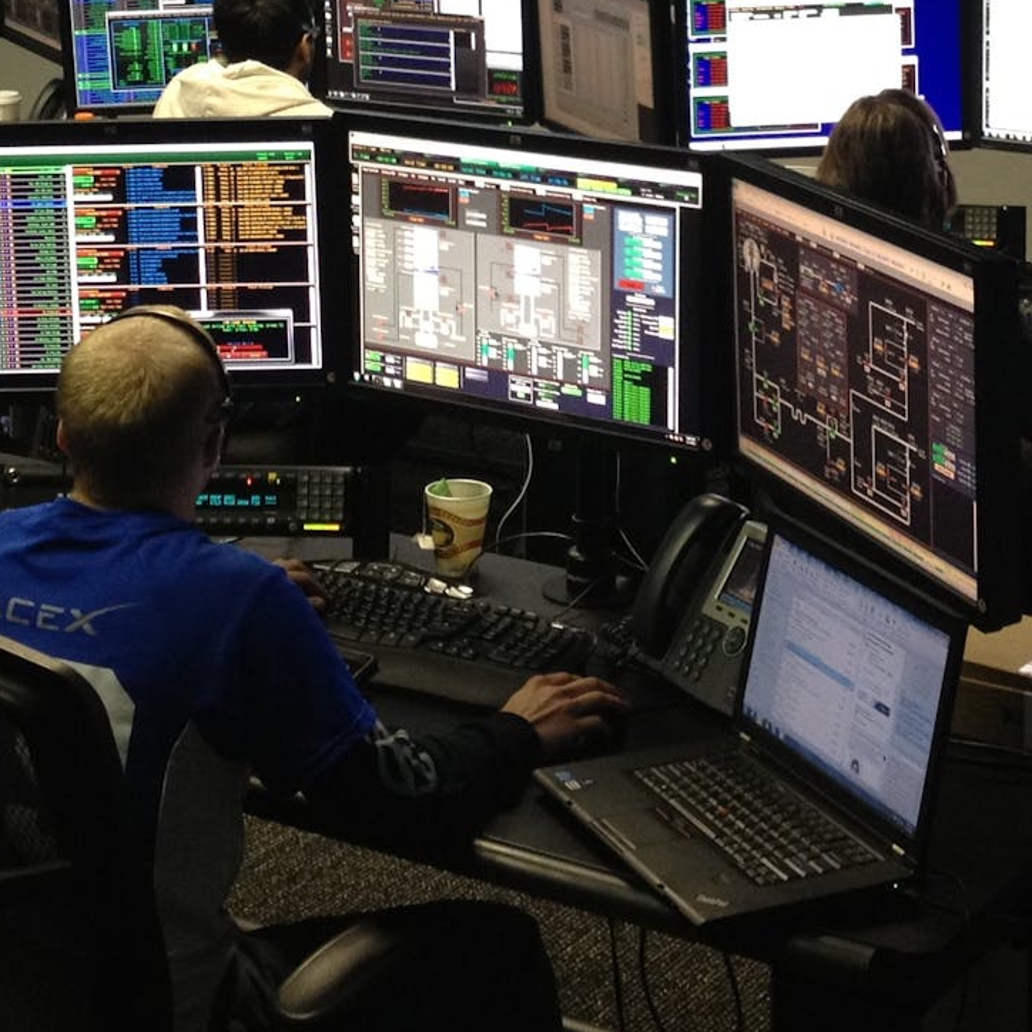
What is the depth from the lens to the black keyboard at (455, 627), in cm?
248.6
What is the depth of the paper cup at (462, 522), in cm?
269.7
